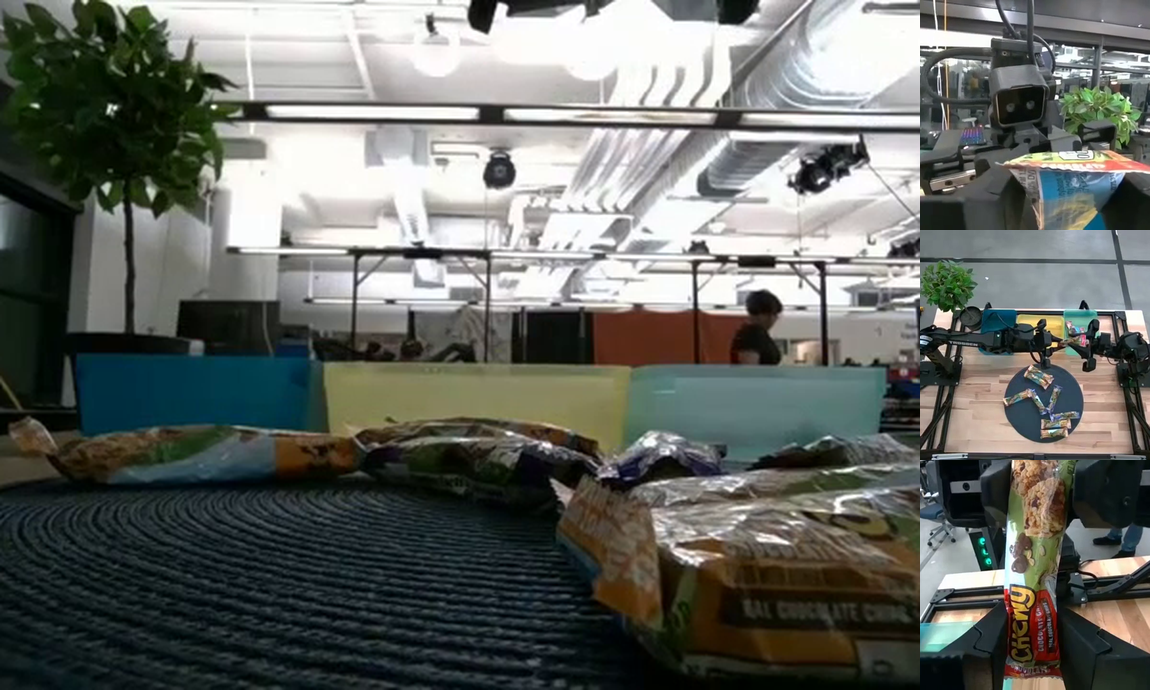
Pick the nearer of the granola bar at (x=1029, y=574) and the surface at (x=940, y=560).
The granola bar at (x=1029, y=574).
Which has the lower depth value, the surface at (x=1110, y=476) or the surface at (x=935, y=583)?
The surface at (x=1110, y=476).
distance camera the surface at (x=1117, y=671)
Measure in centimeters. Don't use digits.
Five centimetres.
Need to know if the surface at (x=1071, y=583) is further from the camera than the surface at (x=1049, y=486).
Yes.
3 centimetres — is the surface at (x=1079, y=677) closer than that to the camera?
No.
